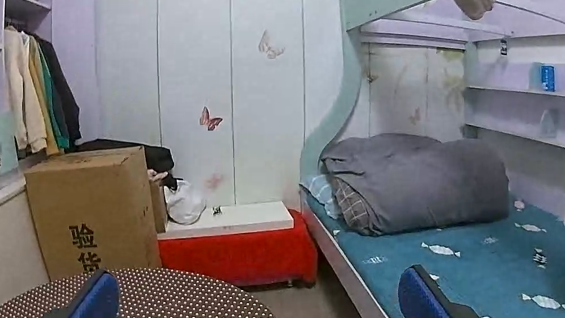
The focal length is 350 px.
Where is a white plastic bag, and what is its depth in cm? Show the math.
Location: (186, 204)
Edge pixels: (177, 187), (194, 223)
Apparent size = √((194 − 177)² + (223 − 187)²) = 40 px
Actual size ≈ 19.8 cm
Depth = focal length × actual size ÷ apparent size = 350 × 19.8 ÷ 40 = 173.2 cm
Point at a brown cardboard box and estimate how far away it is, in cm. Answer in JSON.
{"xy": [91, 202], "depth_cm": 118.2}
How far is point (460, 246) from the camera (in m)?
1.218
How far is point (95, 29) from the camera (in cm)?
167.7
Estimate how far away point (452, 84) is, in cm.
195.9
